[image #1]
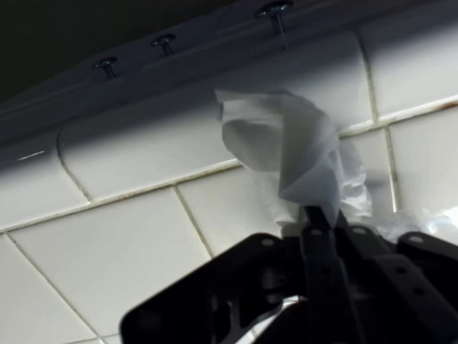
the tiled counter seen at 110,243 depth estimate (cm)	21.5
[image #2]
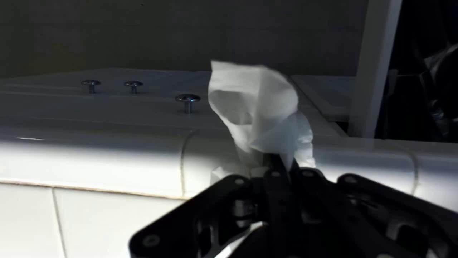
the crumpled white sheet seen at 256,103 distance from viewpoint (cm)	14.7
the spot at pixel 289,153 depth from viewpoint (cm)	14.9
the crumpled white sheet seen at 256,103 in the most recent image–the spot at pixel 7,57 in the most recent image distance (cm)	144.5
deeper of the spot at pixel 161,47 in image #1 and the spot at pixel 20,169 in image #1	spot at pixel 161,47 in image #1
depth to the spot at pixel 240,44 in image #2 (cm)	104.5
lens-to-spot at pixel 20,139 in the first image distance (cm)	20.4
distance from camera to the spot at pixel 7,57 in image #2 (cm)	115.1
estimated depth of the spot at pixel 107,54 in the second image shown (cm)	110.5
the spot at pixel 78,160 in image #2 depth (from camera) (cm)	19.5
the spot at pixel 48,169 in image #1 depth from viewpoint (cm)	19.0
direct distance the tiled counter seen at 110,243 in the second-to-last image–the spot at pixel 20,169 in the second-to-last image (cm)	6.3
